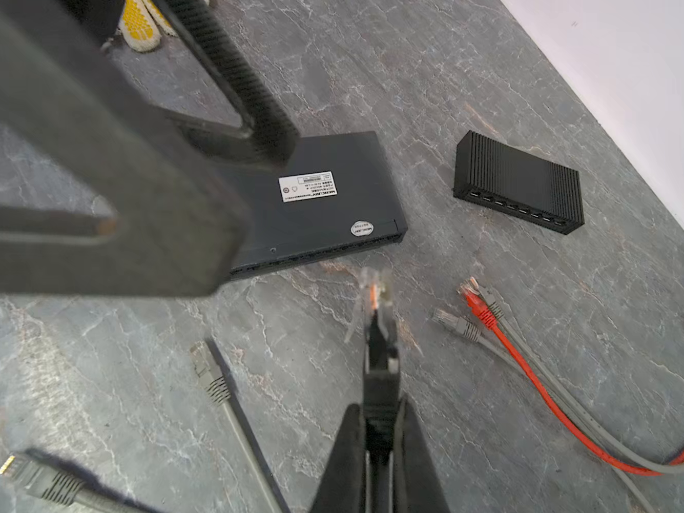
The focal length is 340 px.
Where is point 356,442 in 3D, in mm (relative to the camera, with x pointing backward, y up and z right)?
(-81, -38, 4)

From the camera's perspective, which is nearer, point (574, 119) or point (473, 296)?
point (473, 296)

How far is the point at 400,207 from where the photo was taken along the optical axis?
0.996 ft

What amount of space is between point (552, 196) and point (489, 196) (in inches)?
2.97

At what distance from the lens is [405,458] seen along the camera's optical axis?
0.069m

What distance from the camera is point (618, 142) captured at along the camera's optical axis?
0.433 meters

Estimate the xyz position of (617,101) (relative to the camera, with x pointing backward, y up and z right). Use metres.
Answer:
(-0.426, 0.200, 0.381)

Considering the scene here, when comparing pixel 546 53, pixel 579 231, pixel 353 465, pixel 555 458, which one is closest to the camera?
pixel 353 465

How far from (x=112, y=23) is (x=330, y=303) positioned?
222 mm

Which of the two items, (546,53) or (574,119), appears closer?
(574,119)

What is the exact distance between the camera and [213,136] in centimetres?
10.4

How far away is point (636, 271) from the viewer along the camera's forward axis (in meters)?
0.367

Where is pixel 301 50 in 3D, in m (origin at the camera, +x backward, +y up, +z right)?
(-0.375, 0.216, -0.043)

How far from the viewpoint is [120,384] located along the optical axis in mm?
250

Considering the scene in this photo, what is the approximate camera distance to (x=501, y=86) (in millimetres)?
422

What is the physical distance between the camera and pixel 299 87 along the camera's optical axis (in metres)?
0.358

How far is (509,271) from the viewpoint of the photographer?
0.334 m

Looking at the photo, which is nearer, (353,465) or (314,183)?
(353,465)

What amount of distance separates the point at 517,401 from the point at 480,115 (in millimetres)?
297

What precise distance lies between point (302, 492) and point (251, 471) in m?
0.036

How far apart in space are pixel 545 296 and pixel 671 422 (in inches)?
6.25

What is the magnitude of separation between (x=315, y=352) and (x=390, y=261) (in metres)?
0.098

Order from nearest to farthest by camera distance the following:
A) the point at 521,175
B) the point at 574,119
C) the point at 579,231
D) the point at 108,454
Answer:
the point at 108,454 → the point at 521,175 → the point at 579,231 → the point at 574,119
